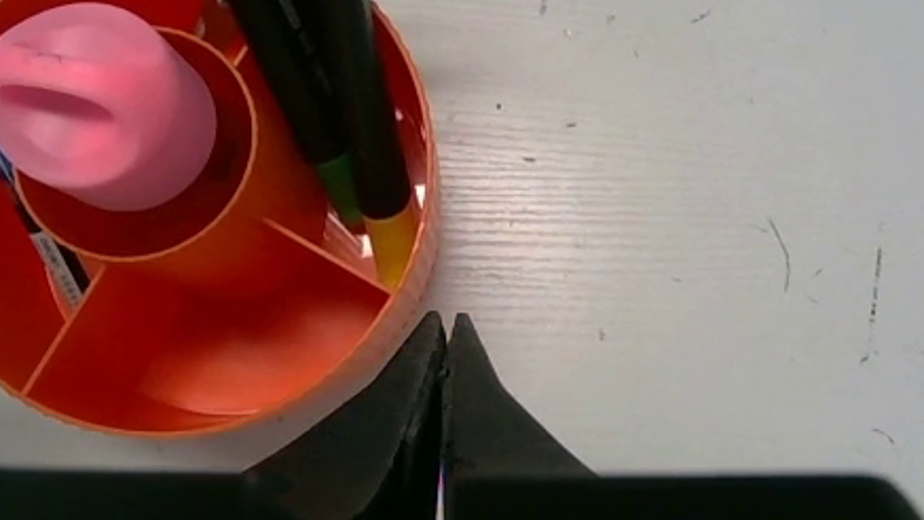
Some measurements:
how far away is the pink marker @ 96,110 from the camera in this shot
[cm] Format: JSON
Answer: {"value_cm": 17.0}
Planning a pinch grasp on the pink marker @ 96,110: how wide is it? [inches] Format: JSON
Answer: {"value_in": 1.9}
